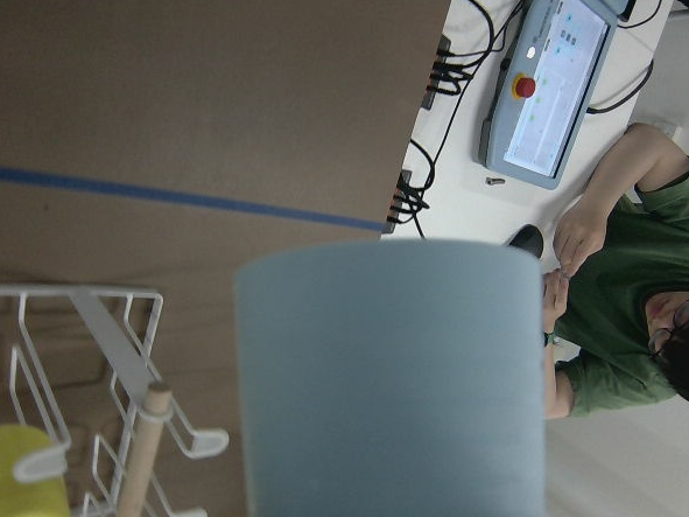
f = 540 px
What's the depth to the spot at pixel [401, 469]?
112 mm or so.
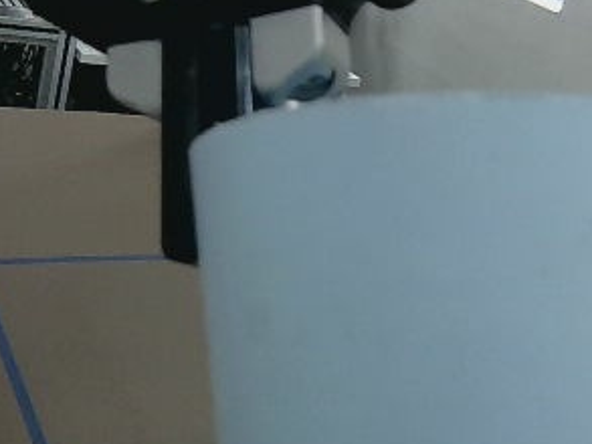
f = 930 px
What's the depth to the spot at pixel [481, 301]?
108 mm or so.
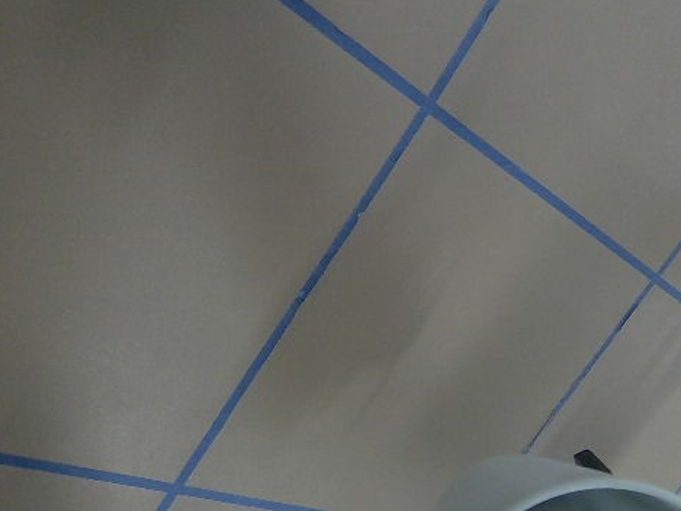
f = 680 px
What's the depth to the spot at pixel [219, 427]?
589 mm or so.
